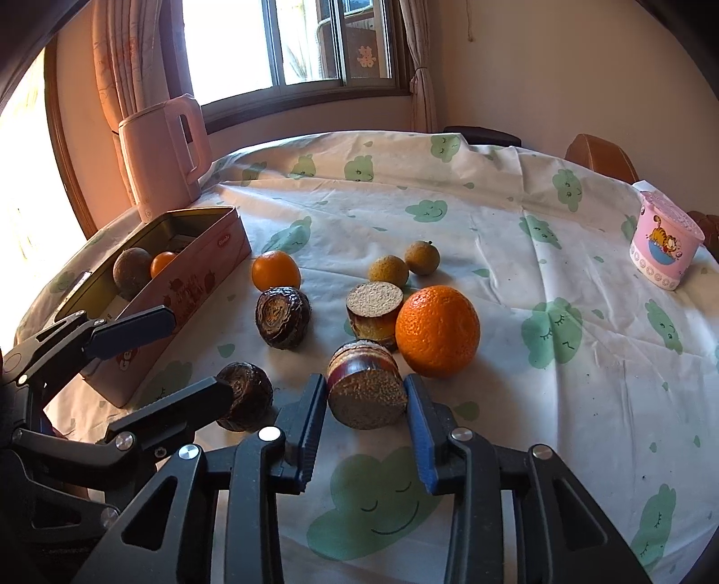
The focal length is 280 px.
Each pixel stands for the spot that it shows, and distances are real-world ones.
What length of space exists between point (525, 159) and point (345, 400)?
1.210 ft

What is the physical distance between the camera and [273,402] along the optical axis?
0.454 feet

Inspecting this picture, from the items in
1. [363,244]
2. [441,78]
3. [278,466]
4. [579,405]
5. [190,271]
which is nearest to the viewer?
[278,466]

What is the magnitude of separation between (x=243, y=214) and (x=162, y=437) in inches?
12.41

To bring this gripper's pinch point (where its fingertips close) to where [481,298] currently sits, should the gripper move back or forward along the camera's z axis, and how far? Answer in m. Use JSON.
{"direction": "forward", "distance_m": 0.050}

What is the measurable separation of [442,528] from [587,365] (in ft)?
0.424

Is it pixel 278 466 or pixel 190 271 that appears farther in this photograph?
pixel 190 271

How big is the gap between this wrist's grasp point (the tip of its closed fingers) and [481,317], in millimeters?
91

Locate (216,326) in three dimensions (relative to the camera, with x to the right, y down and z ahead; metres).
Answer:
(-0.107, 0.013, 0.182)

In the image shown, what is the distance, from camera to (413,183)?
32.3 cm

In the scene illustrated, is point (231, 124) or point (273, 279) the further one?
point (231, 124)

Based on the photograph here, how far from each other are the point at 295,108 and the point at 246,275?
1432mm

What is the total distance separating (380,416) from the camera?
10.8 cm

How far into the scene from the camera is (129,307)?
5.45 inches

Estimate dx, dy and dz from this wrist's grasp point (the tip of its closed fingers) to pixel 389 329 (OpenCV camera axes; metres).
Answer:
(0.013, -0.026, 0.015)

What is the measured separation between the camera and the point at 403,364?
0.491 ft

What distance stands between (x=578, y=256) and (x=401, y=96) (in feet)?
7.180

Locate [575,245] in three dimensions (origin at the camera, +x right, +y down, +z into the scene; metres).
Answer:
(0.225, -0.067, 0.222)

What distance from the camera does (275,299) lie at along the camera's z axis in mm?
162

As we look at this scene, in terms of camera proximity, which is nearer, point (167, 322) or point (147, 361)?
point (167, 322)

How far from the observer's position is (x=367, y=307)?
0.477 ft

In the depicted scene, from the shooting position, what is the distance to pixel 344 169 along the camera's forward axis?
0.353 meters

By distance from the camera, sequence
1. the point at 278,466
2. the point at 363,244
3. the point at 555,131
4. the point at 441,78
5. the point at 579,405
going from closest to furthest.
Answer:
the point at 278,466 → the point at 579,405 → the point at 363,244 → the point at 555,131 → the point at 441,78

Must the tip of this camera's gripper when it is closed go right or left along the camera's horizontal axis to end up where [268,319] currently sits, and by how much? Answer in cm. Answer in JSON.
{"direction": "left", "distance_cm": 5.7}

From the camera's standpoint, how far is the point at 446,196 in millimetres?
304

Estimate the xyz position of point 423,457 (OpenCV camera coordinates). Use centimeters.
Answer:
(1.9, 4.6, 7.6)

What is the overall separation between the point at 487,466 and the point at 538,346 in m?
0.112
